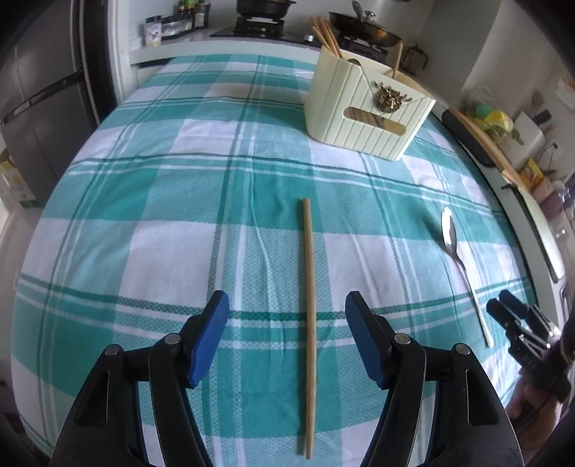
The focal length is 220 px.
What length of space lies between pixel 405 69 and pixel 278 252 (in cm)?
129.7

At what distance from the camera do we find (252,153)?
25.1 centimetres

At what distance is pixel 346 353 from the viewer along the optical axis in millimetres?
154

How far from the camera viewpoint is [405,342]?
70mm

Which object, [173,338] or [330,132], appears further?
[330,132]

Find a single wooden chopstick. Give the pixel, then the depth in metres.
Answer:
(309,305), 0.167 metres

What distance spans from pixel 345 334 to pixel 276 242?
9.8 centimetres

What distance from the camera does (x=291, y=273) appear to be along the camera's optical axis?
0.597ft

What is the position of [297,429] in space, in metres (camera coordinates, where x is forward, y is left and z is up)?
(0.115, -0.008, -0.138)

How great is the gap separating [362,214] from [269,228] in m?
0.104

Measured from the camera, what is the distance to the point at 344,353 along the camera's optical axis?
153mm

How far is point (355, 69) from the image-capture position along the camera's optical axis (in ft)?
0.626

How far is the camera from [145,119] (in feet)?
0.852

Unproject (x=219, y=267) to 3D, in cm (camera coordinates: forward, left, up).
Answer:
(17.2, 5.3, -2.4)

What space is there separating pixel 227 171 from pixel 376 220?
17.2 cm

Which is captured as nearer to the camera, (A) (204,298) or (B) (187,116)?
(A) (204,298)

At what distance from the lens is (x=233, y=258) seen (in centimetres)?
17.8

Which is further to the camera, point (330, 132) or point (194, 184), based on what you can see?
point (330, 132)
